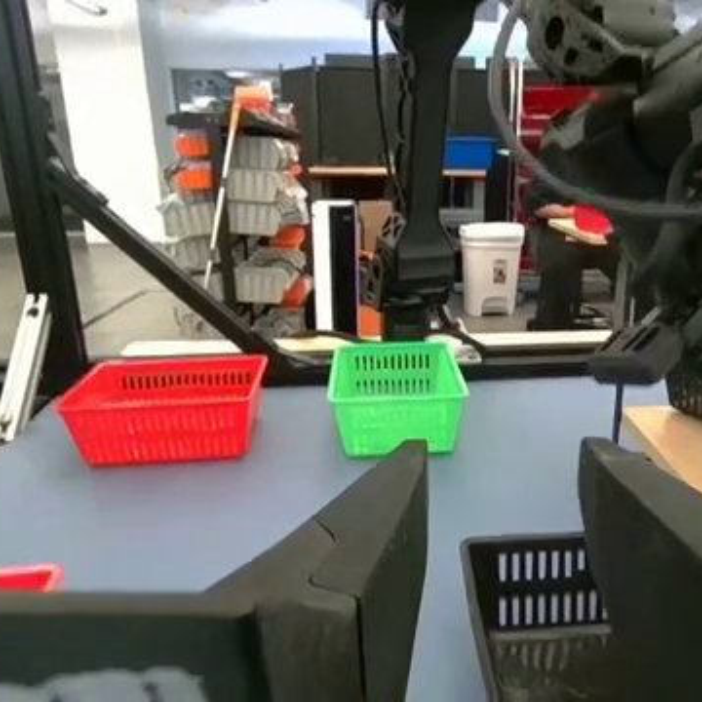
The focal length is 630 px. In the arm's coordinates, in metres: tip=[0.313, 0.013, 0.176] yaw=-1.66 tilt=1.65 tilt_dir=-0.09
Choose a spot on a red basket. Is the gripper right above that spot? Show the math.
Red basket: pixel (158, 410)
Going straight down, the gripper lands: below the picture
Offset right in the picture ≈ -0.225 m
Offset up in the picture ≈ 0.343 m
Picture right, in the arm's axes = (cos(yaw), sin(yaw)) = (cos(-1.66), sin(-1.66)) = (-0.089, -0.996)
Picture up, in the arm's axes = (-sin(yaw), cos(yaw)) = (0.996, -0.089)
Move = offset right × picture right + offset up × picture up = -0.225 × (-0.089, -0.996) + 0.343 × (0.996, -0.089) = (0.362, 0.194) m
Target = tip + move = (0.313, 0.013) + (0.362, 0.194) = (0.675, 0.207) m
Length of the move = √(0.362² + 0.194²) = 0.411 m
Lined up (within 0.02 m)? 0.411 ≥ 0.02, so no
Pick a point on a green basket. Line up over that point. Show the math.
Green basket: pixel (420, 406)
Going straight down, the gripper lands: below the picture
Offset right in the picture ≈ -0.029 m
Offset up in the picture ≈ 0.365 m
Picture right, in the arm's axes = (cos(yaw), sin(yaw)) = (cos(-1.66), sin(-1.66)) = (-0.089, -0.996)
Picture up, in the arm's axes = (-sin(yaw), cos(yaw)) = (0.996, -0.089)
Move = offset right × picture right + offset up × picture up = -0.029 × (-0.089, -0.996) + 0.365 × (0.996, -0.089) = (0.366, -0.004) m
Target = tip + move = (0.313, 0.013) + (0.366, -0.004) = (0.679, 0.009) m
Length of the move = √(0.366² + (-0.004)²) = 0.366 m
Lined up before moving (within 0.02 m)? 0.366 ≥ 0.02, so no
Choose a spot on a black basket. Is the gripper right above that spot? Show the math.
Black basket: pixel (701, 390)
Going straight down, the gripper lands: below the picture
Offset right in the picture ≈ 0.172 m
Offset up in the picture ≈ 0.322 m
Picture right, in the arm's axes = (cos(yaw), sin(yaw)) = (cos(-1.66), sin(-1.66)) = (-0.089, -0.996)
Picture up, in the arm's axes = (-sin(yaw), cos(yaw)) = (0.996, -0.089)
Move = offset right × picture right + offset up × picture up = 0.172 × (-0.089, -0.996) + 0.322 × (0.996, -0.089) = (0.305, -0.200) m
Target = tip + move = (0.313, 0.013) + (0.305, -0.200) = (0.618, -0.187) m
Length of the move = √(0.305² + (-0.200)²) = 0.365 m
Lined up (within 0.02 m)? 0.365 ≥ 0.02, so no
